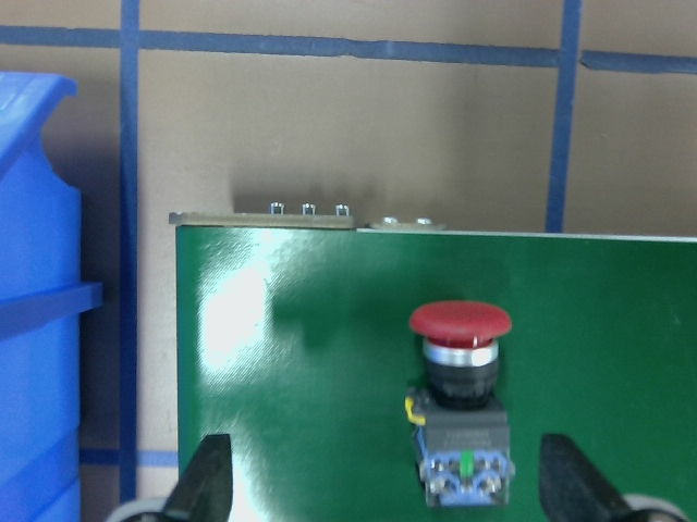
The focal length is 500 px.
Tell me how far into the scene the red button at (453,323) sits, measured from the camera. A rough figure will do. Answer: 21 cm
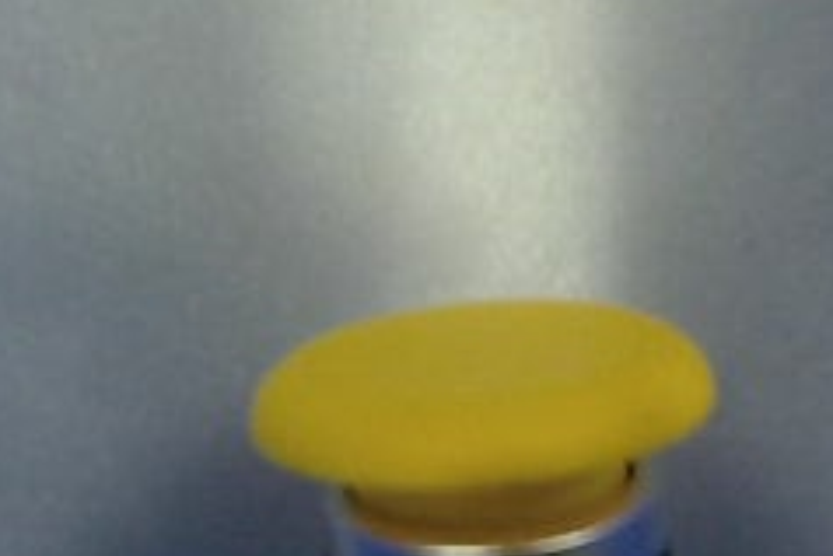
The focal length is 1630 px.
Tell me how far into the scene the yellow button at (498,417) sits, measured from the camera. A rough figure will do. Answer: 15 cm
